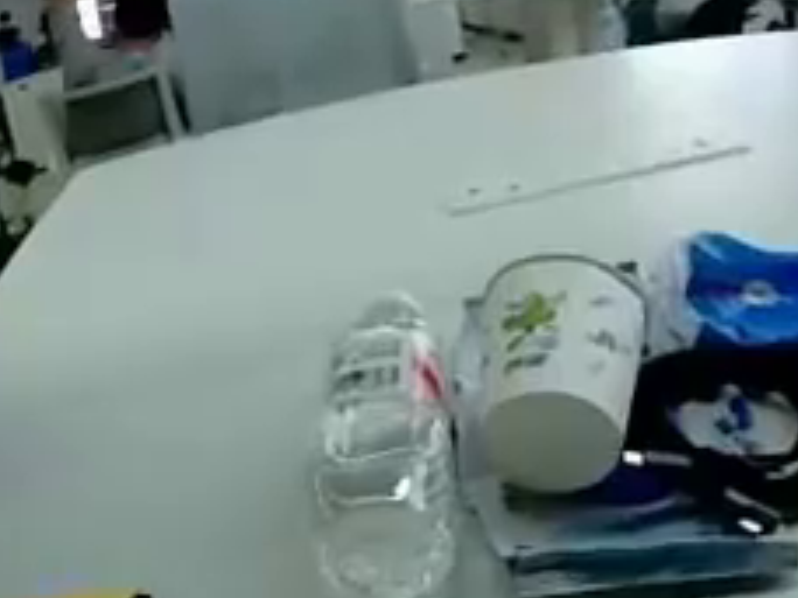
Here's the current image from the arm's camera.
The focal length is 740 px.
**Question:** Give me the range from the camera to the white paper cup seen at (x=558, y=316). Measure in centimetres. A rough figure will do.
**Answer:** Approximately 28 centimetres

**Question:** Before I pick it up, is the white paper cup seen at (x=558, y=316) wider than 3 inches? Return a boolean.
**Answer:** False

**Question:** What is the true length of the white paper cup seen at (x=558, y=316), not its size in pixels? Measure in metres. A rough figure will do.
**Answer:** Approximately 0.10 metres

